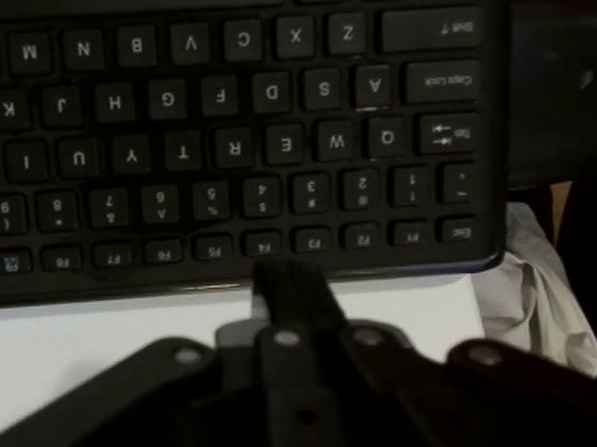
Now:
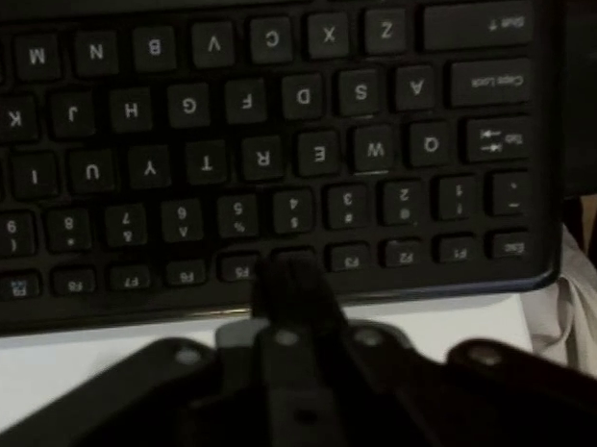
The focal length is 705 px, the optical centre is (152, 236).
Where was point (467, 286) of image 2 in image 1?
[419, 267]
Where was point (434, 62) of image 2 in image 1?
[391, 63]
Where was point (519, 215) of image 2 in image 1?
[467, 203]
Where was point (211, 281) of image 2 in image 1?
[186, 259]
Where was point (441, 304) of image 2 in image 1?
[397, 283]
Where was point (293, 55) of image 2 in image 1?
[263, 54]
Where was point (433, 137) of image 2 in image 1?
[389, 131]
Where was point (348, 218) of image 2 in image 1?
[311, 204]
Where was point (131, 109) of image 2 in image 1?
[115, 101]
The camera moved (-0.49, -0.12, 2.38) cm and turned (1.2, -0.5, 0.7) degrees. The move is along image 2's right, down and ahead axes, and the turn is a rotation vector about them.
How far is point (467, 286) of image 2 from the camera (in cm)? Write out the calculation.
Same point in image 1: (419, 267)
Lens distortion: small
With the camera's turn undone = (419, 267) rotated by (-1.2, 0.5, -0.7) degrees = (427, 279)
Parallax in x = 427 − 467 = -40 px
Pixels from centre = 427 − 152 = 275 px
Depth = (focal length × move right − pixels from centre × move ahead) ÷ parallax = (705 × (-0.49) − 275 × 2.38) ÷ (-40) = (-345.45 − 654.5) ÷ (-40) = -999.95 ÷ (-40) = 25.0 cm
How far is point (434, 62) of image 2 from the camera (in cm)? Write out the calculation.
Same point in image 1: (391, 63)
Lens distortion: small
With the camera's turn undone = (391, 63) rotated by (-1.2, 0.5, -0.7) degrees = (395, 75)
Parallax in x = 395 − 434 = -39 px
Pixels from centre = 395 − 152 = 243 px
Depth = (focal length × move right − pixels from centre × move ahead) ÷ parallax = (705 × (-0.49) − 243 × 2.38) ÷ (-39) = (-345.45 − 578.34) ÷ (-39) = -923.79 ÷ (-39) = 23.7 cm
